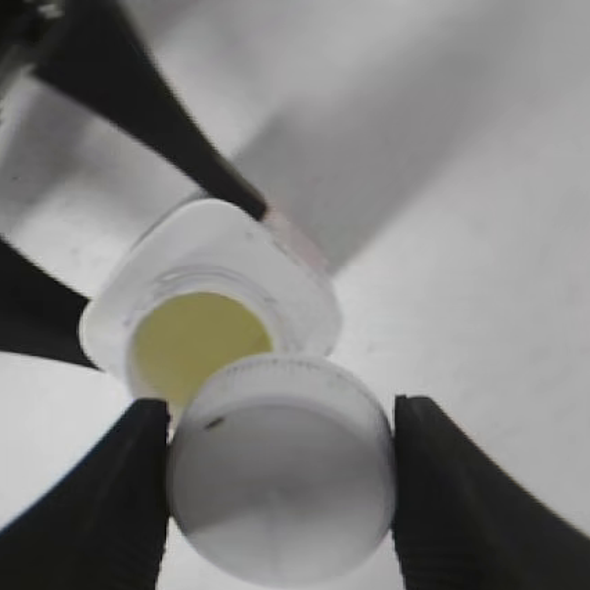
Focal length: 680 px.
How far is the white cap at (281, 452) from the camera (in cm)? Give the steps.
Physical size ~ 4.0 cm
Edges: (281, 356), (281, 586)
Size in pixels = 586 - 356 = 230 px
Distance = focal length * physical size / size in pixels = 680 * 4.0 / 230 = 11.8 cm
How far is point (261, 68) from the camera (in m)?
0.250
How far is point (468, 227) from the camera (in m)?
0.262
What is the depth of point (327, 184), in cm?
26.0
